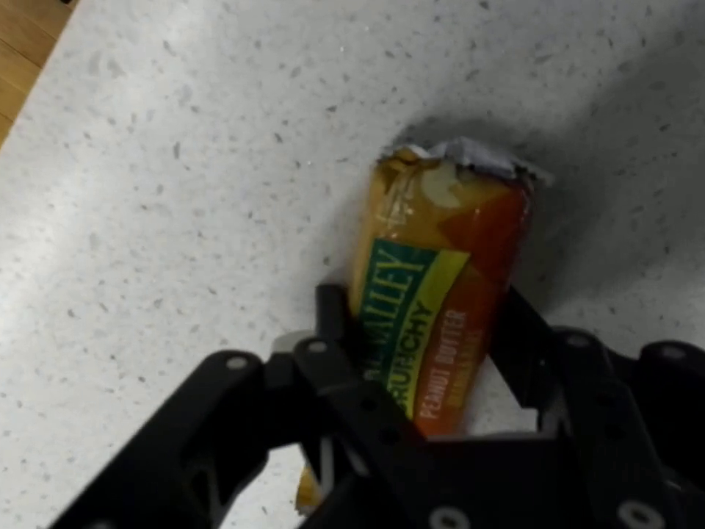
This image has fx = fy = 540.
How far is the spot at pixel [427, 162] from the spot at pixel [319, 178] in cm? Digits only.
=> 3.5
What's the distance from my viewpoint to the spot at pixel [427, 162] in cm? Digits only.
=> 13.4
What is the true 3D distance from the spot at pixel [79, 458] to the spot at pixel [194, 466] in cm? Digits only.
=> 12.2
